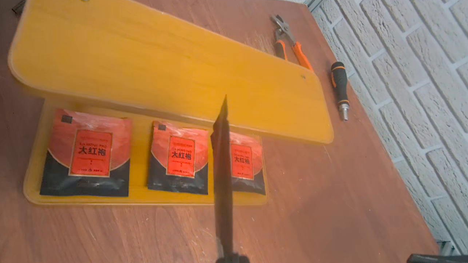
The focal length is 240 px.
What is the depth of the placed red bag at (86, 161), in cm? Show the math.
Real size: about 8.6 cm
Edge pixels: (84, 195), (89, 114)
Size in pixels = sqrt((89 - 84)^2 + (195 - 114)^2) = 81 px
Distance from the camera = focal length * real size / size in pixels = 240 * 8.6 / 81 = 25.5 cm
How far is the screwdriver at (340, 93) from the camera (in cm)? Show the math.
Real size: about 14.7 cm
Edge pixels: (337, 61), (344, 120)
Size in pixels = sqrt((344 - 337)^2 + (120 - 61)^2) = 59 px
Distance from the camera = focal length * real size / size in pixels = 240 * 14.7 / 59 = 59.8 cm
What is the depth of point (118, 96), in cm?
16.9
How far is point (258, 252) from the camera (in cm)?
34.2
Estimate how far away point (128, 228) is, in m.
0.274
